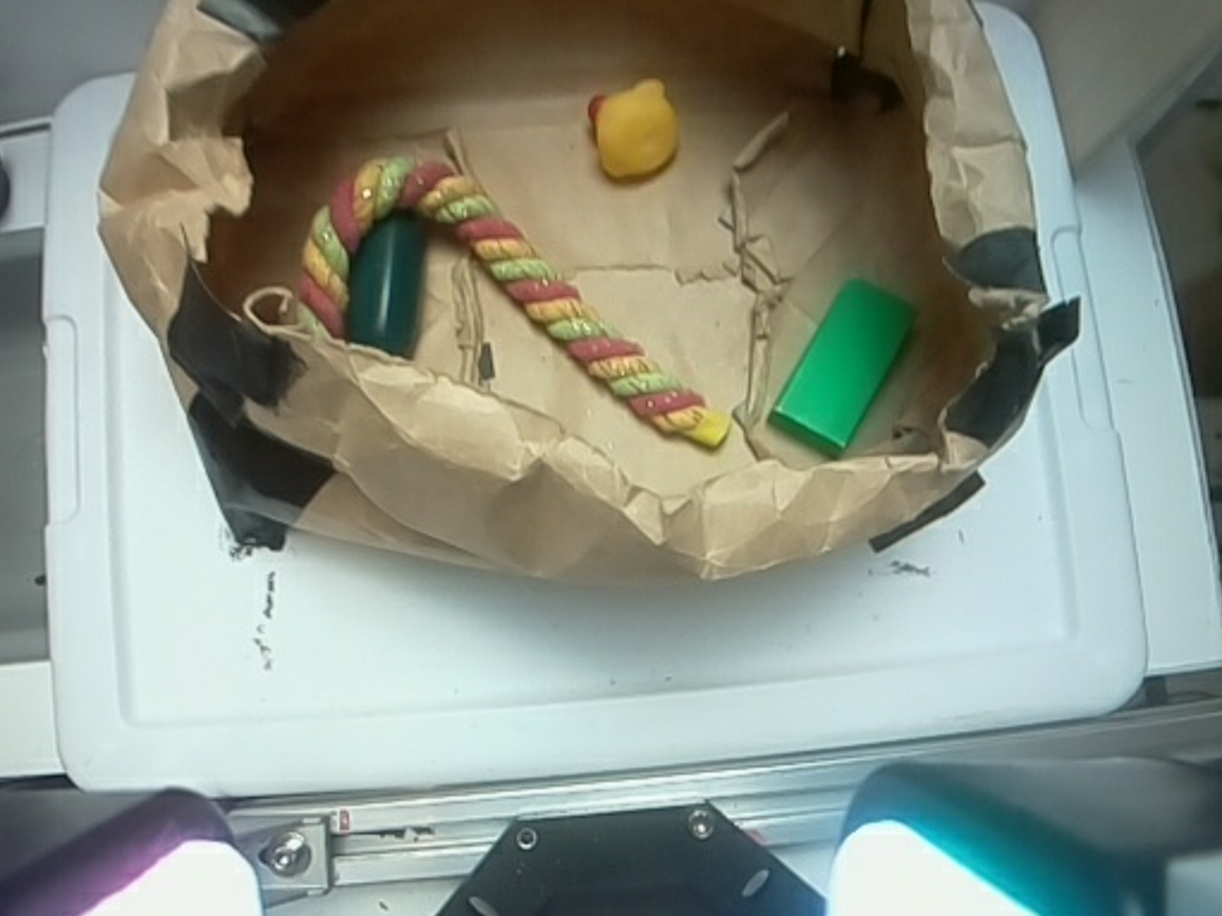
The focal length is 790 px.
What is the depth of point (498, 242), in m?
0.284
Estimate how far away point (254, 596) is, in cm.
29.6
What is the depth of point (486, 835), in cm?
28.6
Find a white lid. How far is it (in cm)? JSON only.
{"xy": [582, 654], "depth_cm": 29.0}
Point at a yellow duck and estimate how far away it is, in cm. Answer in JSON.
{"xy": [634, 127], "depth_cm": 28.3}
